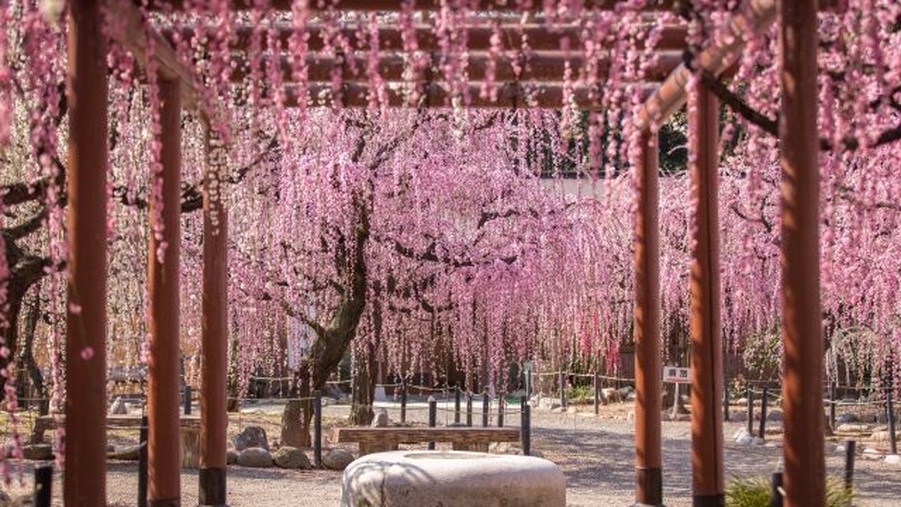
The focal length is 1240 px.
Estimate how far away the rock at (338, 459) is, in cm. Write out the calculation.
Opposite edges: (321, 458), (354, 458)
True size ≈ 42.0 cm
Apparent size = 354 - 321 = 33 px
Depth = focal length × true size / apparent size = 1240 × 42.0 / 33 = 1578.2 cm
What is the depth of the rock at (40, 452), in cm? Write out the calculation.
Opposite edges: (23, 452), (52, 451)
True size ≈ 37.2 cm
Apparent size = √((52 - 23)² + (452 - 451)²) = 29 px
Depth = focal length × true size / apparent size = 1240 × 37.2 / 29 = 1590.6 cm
